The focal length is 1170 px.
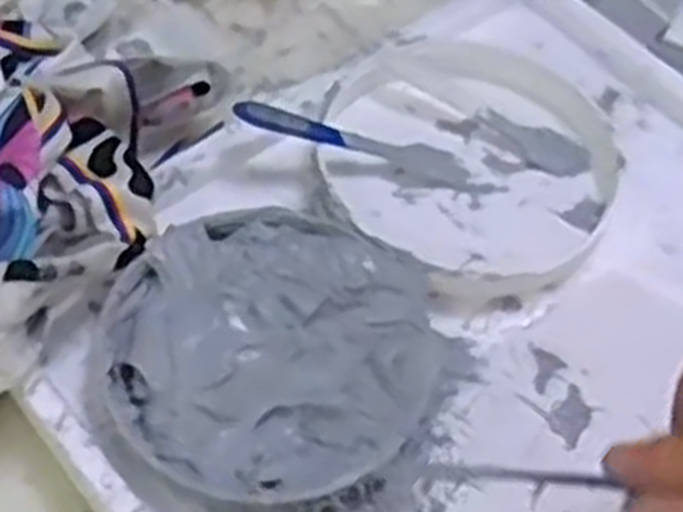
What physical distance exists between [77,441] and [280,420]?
0.06m

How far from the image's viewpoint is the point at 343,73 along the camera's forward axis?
42.4cm

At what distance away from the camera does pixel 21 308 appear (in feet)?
1.07

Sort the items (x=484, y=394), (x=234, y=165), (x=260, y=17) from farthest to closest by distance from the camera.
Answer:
(x=260, y=17)
(x=234, y=165)
(x=484, y=394)

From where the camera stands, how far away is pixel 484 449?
14.10 inches

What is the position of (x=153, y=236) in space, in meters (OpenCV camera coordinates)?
(-0.060, -0.006, 0.369)

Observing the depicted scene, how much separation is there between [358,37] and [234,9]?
5.1 cm

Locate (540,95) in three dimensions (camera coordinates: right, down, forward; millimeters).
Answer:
(69, -57, 431)

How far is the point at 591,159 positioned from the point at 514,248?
4.5cm

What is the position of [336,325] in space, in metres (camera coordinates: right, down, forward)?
(-0.002, 0.021, 0.365)

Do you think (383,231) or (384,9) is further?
(384,9)

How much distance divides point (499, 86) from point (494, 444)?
13.7 centimetres

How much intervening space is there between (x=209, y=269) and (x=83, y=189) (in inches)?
1.84

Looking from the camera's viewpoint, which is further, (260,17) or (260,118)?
(260,17)

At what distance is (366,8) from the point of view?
476 millimetres

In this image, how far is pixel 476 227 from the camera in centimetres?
40.2

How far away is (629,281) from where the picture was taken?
0.40 m

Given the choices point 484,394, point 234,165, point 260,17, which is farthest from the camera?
point 260,17

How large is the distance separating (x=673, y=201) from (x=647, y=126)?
0.03 meters

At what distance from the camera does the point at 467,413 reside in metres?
0.36

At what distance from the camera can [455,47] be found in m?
0.43

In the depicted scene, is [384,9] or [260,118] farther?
[384,9]

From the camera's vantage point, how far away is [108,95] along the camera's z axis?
379mm
